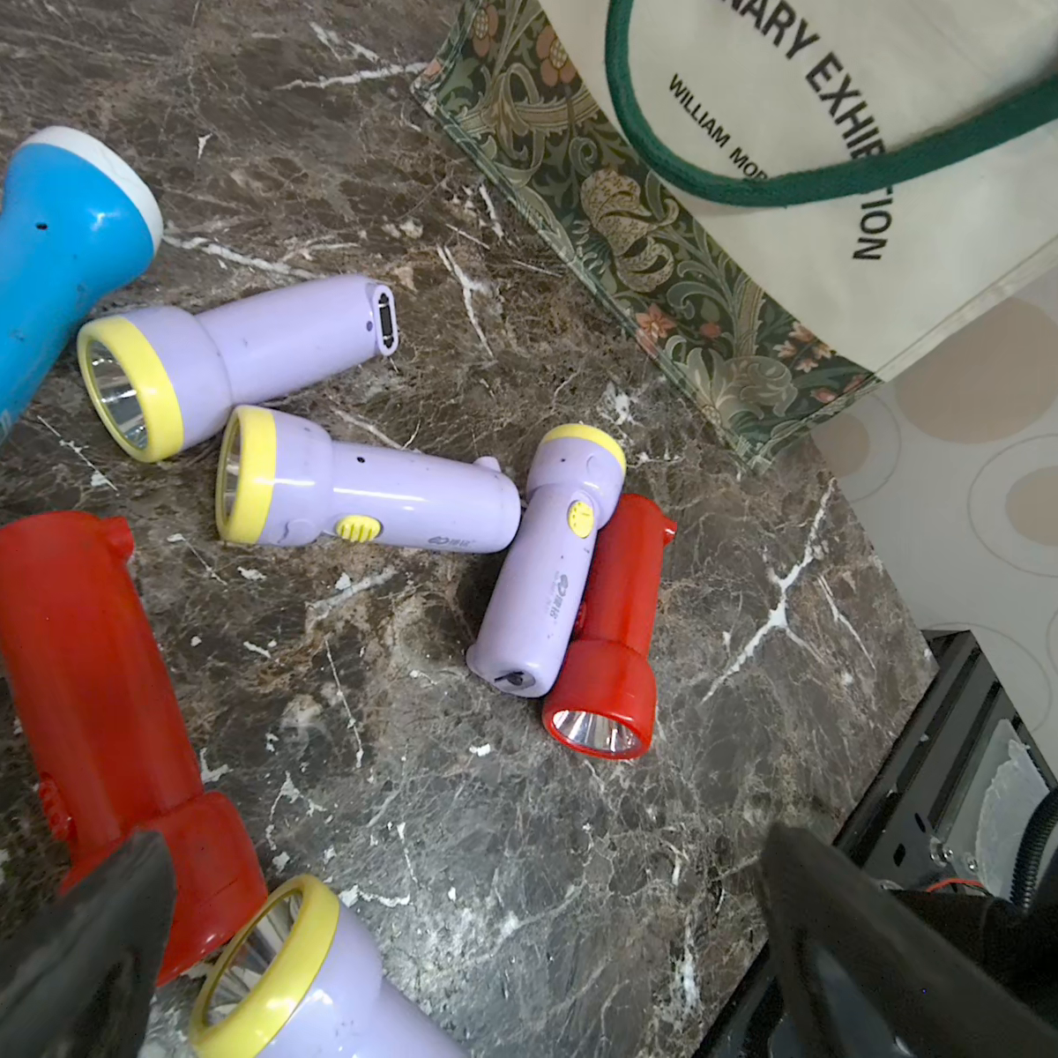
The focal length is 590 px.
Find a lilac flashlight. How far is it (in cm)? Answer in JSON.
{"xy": [575, 479], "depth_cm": 27.1}
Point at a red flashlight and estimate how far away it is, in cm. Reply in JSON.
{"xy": [70, 622], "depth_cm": 16.1}
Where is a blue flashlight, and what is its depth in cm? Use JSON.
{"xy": [70, 244], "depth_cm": 19.3}
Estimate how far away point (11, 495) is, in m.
0.195
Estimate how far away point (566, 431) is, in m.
0.284
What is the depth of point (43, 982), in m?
0.066
